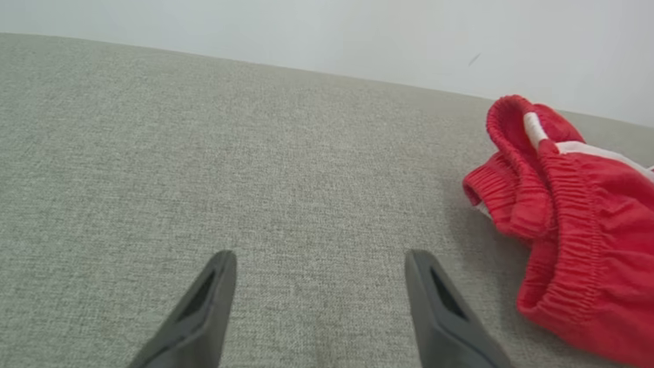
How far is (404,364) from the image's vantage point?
0.15 meters

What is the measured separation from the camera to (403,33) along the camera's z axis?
56.1 centimetres

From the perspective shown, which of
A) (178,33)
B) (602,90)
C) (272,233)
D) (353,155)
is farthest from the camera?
(602,90)

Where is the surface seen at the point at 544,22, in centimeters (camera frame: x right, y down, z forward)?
(28.0, -20.7, 57.2)

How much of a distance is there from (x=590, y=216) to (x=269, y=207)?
0.442 ft

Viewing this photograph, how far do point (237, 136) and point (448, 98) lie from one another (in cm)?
21.5

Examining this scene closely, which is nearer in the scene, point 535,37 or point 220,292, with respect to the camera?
point 220,292

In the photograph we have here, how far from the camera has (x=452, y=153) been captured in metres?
0.28

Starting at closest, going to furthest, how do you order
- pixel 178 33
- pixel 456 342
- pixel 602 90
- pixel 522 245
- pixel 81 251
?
pixel 456 342
pixel 81 251
pixel 522 245
pixel 178 33
pixel 602 90

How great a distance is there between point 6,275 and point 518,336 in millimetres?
202

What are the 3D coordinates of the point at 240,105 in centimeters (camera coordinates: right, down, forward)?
(-5.9, -5.3, 29.3)

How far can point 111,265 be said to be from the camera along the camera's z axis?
16.2cm

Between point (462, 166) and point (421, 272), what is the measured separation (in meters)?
0.19

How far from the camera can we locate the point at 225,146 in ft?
0.80

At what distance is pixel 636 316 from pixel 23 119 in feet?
1.01

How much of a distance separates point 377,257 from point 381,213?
1.24 inches

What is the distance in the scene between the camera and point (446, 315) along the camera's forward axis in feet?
0.26

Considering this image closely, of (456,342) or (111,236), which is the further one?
(111,236)

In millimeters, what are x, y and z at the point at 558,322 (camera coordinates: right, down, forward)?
(87, 52, 158)

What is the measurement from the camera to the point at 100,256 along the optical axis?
0.539 ft

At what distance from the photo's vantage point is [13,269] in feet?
0.50

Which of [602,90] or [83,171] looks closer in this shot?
[83,171]

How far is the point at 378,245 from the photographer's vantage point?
0.650 ft
